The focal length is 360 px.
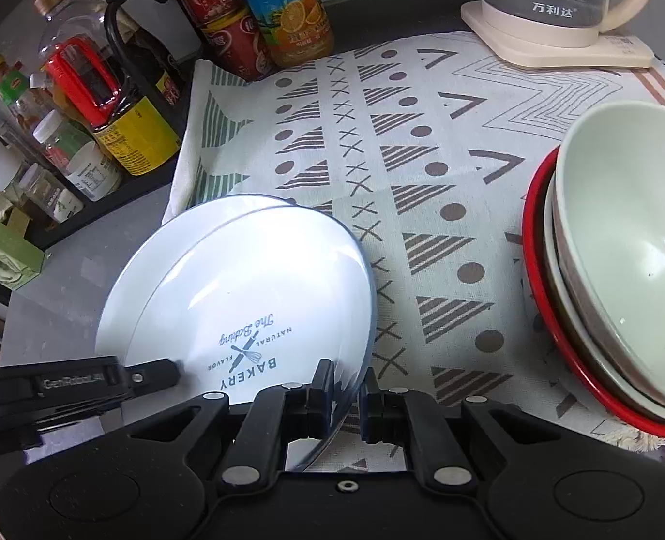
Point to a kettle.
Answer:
(560, 9)

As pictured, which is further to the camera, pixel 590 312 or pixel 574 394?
pixel 574 394

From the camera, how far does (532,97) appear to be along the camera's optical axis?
27.2 centimetres

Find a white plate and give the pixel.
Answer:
[258,305]

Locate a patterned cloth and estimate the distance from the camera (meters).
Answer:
[434,160], 0.266 meters

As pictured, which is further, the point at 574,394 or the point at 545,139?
the point at 545,139

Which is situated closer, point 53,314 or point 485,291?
point 485,291

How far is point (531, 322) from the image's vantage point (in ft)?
0.632

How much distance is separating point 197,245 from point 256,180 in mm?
112

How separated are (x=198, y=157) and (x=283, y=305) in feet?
0.657

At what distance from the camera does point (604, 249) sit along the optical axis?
0.514ft

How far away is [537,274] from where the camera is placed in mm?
127

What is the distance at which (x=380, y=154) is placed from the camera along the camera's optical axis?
28.4cm

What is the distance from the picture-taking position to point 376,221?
0.826 ft

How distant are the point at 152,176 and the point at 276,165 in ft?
0.478

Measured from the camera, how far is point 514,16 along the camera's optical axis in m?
0.262

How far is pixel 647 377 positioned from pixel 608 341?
0.066ft

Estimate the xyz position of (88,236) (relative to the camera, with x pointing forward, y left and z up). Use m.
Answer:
(0.372, 0.303, 0.044)

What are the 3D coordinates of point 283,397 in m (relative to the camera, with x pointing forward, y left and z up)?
(0.094, 0.014, -0.035)

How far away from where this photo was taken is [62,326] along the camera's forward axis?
0.323 metres
